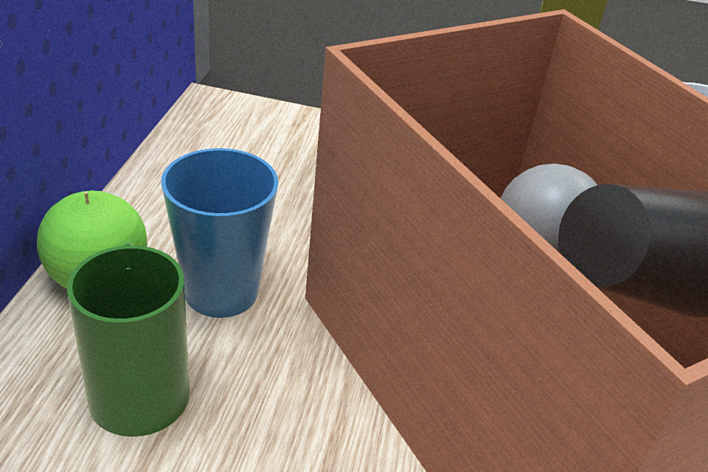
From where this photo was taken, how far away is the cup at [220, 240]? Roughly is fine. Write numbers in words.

Fifty-five centimetres.

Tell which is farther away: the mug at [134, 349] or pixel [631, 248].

The mug at [134, 349].

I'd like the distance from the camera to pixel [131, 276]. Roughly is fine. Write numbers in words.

Fifty-two centimetres.

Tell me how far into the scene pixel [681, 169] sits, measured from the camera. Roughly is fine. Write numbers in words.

Fifty-two centimetres.

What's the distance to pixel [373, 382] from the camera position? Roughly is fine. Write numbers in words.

Fifty-six centimetres.

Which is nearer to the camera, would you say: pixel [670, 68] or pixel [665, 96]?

Pixel [665, 96].

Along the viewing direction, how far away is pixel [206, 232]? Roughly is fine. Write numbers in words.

Fifty-four centimetres.

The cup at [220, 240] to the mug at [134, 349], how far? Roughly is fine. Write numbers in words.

Eleven centimetres.

